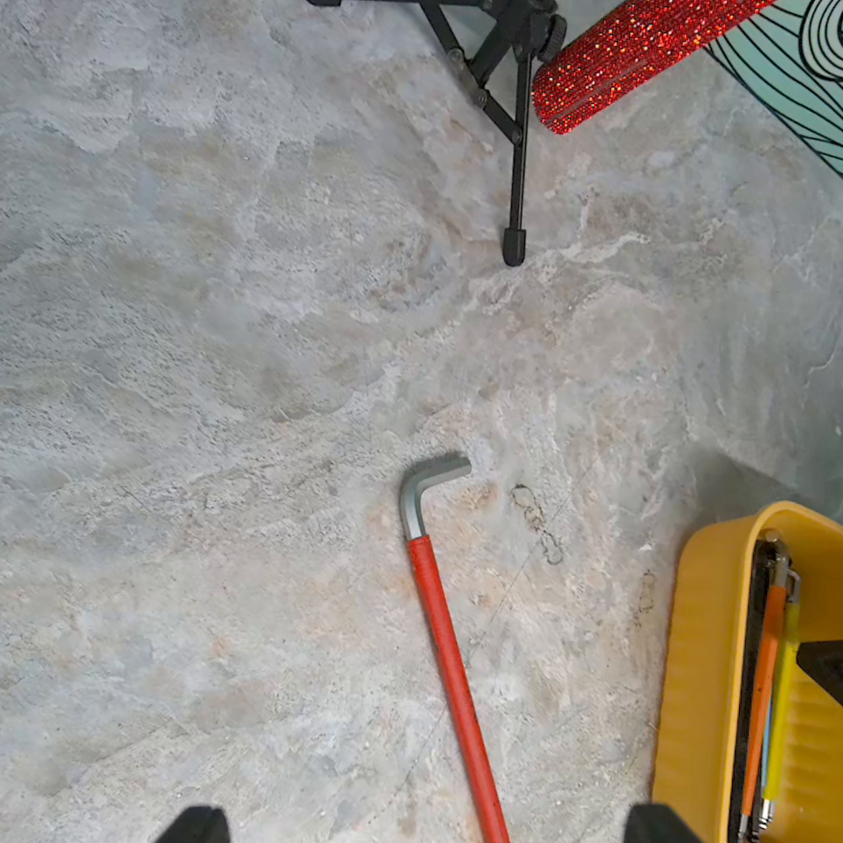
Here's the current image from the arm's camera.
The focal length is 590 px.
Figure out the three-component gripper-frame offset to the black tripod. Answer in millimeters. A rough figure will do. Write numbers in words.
Right: fifty-six millimetres / up: one hundred sixty-three millimetres / forward: three hundred thirty-eight millimetres.
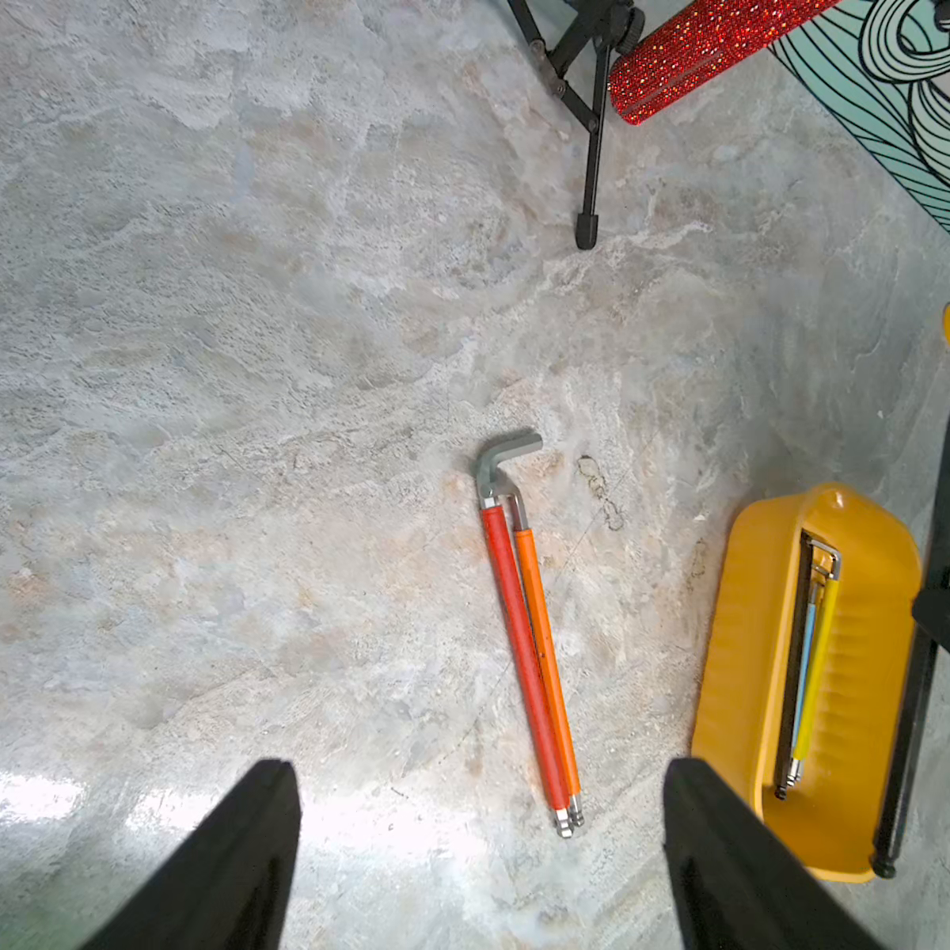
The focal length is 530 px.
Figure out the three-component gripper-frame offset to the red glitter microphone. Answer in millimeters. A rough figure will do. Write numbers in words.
Right: one hundred twenty-eight millimetres / up: one hundred sixty-two millimetres / forward: three hundred one millimetres.
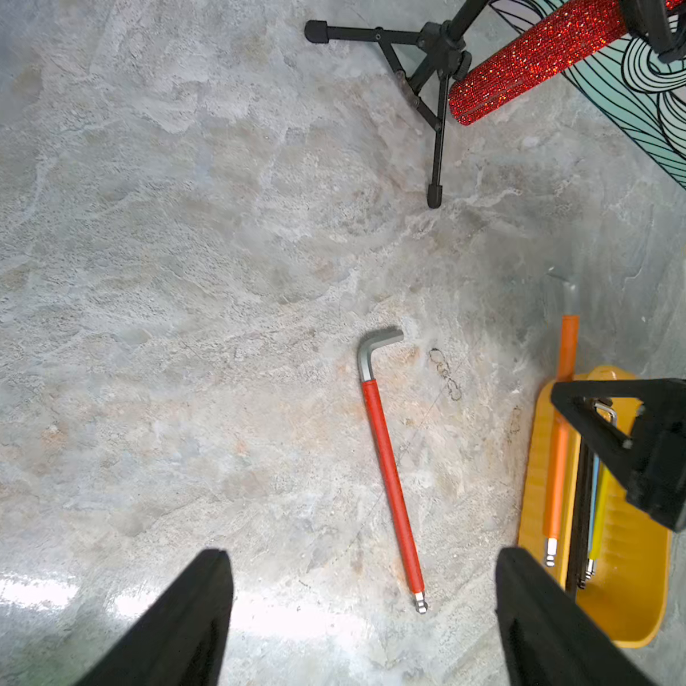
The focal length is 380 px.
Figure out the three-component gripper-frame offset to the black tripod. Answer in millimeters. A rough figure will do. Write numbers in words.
Right: sixty-six millimetres / up: one hundred fifty-nine millimetres / forward: three hundred forty-three millimetres.
